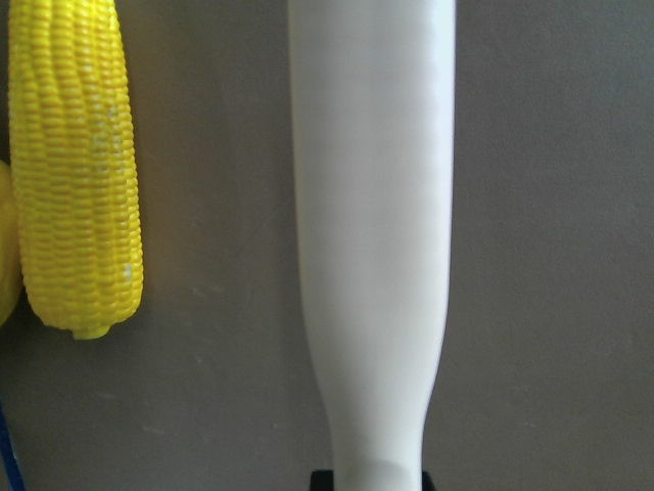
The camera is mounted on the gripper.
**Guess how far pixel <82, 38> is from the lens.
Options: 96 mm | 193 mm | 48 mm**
193 mm

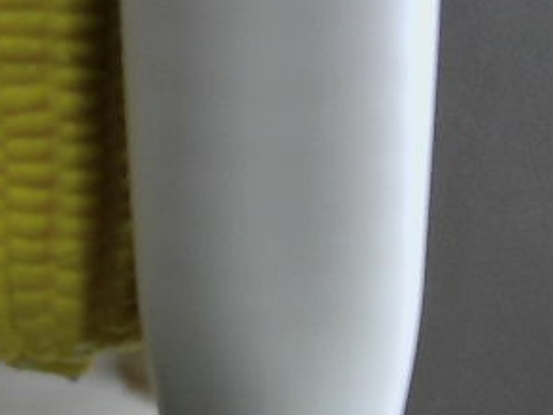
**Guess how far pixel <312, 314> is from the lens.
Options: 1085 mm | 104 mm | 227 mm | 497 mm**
104 mm

